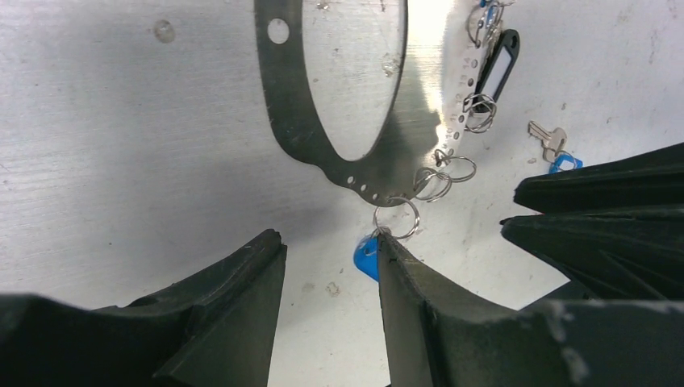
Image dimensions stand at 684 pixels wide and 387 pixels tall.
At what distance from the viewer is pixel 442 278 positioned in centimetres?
9.3

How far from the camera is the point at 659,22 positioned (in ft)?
0.911

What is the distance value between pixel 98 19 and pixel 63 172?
0.050 metres

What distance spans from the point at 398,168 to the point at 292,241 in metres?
0.069

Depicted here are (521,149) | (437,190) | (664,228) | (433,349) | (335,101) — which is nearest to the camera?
(433,349)

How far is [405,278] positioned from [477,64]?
0.494 feet

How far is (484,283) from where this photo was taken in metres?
0.280

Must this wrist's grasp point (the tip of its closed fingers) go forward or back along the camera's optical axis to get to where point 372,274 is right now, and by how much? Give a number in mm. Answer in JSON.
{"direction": "forward", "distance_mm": 54}

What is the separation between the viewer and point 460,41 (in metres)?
0.180

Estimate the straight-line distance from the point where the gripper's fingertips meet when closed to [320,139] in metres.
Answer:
0.044

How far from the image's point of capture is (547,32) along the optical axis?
21.3cm

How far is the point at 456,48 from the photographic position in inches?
7.09

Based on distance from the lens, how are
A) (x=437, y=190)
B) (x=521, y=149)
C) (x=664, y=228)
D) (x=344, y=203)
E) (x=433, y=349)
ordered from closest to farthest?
(x=433, y=349) → (x=664, y=228) → (x=344, y=203) → (x=437, y=190) → (x=521, y=149)

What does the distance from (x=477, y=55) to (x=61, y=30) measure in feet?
0.596

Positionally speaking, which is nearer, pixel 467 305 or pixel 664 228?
pixel 467 305

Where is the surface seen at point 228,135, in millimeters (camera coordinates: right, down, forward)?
(-44, -24, 137)

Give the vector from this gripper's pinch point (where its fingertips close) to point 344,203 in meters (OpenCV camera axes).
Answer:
(0.008, -0.014, 0.029)

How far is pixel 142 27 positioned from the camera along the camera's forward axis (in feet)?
0.363

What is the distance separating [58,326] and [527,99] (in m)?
0.256

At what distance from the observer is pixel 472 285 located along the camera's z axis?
0.271m

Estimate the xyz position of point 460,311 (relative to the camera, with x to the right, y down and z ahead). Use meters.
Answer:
(0.023, 0.022, 0.067)

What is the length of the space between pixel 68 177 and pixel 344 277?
0.134 meters

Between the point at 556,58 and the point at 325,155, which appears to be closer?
the point at 325,155

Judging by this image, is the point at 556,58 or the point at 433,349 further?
the point at 556,58

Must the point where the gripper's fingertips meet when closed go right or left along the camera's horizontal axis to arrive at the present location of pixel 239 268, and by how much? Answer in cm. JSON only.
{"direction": "left", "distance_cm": 2.3}

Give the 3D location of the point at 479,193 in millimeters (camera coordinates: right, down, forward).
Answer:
(94, -3, 234)

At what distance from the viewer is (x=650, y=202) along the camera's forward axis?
0.431 feet
